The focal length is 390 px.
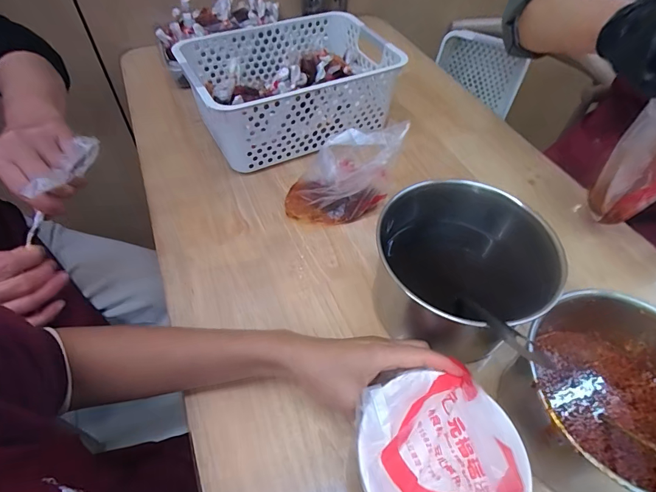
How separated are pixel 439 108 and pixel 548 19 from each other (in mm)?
215

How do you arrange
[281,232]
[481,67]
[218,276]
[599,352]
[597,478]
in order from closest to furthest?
[597,478] < [599,352] < [218,276] < [281,232] < [481,67]

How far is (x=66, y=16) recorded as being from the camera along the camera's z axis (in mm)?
685

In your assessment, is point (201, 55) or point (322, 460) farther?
point (201, 55)

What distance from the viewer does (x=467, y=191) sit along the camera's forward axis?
40.9 centimetres

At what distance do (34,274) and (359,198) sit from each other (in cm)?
37.7

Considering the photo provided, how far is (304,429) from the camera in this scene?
35.9cm

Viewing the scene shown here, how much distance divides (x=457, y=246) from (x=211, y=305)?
28.7 centimetres

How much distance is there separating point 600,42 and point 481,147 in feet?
0.70

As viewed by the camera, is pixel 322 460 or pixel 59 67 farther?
pixel 59 67

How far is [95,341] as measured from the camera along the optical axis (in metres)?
0.33

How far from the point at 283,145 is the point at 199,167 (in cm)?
12.9

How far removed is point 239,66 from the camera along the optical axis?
610mm

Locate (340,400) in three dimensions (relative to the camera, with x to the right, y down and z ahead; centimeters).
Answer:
(1.1, 13.1, 32.9)

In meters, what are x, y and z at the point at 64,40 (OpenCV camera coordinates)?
(-0.492, -0.383, 0.723)

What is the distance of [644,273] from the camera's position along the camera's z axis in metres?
0.49

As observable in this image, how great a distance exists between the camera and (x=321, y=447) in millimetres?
351

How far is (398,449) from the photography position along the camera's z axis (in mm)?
290

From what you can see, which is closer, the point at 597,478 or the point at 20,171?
the point at 597,478

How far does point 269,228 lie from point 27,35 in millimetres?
427

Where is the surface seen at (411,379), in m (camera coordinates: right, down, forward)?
(0.069, 0.111, 0.323)

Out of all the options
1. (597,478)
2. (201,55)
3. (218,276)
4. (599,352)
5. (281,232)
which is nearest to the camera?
(597,478)

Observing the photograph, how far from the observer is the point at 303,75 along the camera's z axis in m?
0.64
